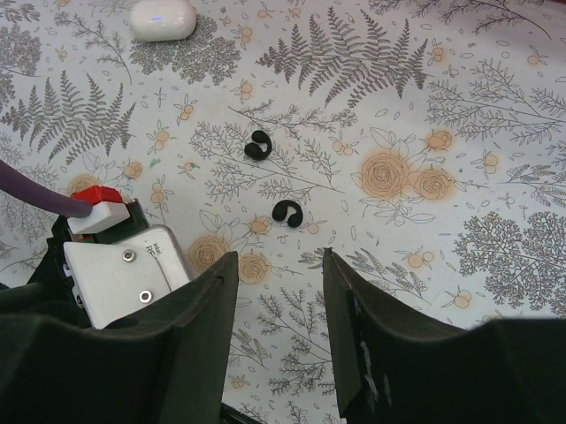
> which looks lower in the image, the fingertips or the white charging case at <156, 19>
The fingertips are lower in the image.
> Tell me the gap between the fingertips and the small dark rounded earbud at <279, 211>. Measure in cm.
approx 15 cm
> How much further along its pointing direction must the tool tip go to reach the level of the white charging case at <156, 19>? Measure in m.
0.28 m more.
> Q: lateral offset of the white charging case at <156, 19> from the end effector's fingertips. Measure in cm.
From here, 12 cm to the left.
